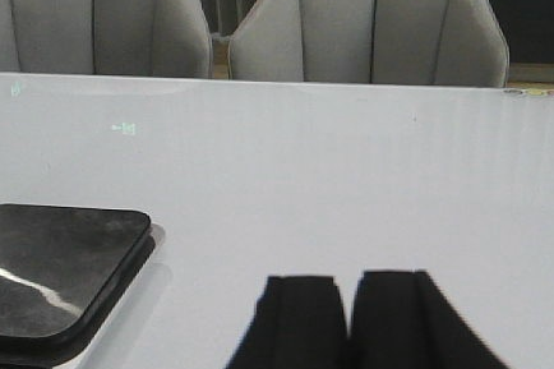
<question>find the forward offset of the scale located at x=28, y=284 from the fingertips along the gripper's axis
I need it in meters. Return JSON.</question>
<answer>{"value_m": 0.231}</answer>
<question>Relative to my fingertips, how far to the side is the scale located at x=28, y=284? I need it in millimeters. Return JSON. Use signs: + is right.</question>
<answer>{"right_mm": -189}</answer>
